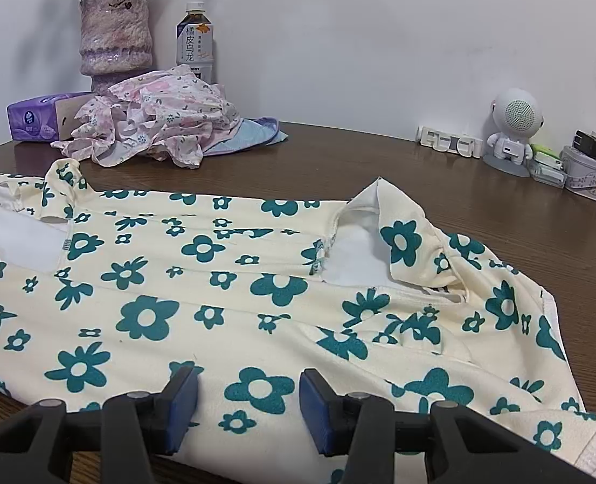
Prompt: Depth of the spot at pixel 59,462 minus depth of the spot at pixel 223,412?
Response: About -8.8 centimetres.

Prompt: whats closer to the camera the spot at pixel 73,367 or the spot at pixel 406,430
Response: The spot at pixel 406,430.

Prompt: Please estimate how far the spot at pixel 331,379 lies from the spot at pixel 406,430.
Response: About 8.1 centimetres.

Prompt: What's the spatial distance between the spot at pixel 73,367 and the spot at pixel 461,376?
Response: About 17.6 centimetres.

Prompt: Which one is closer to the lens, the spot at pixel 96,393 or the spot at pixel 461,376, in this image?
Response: The spot at pixel 96,393.

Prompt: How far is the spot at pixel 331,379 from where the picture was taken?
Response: About 16.4 centimetres.

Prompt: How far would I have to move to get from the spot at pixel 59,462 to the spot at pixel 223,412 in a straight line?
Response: About 9.3 centimetres.

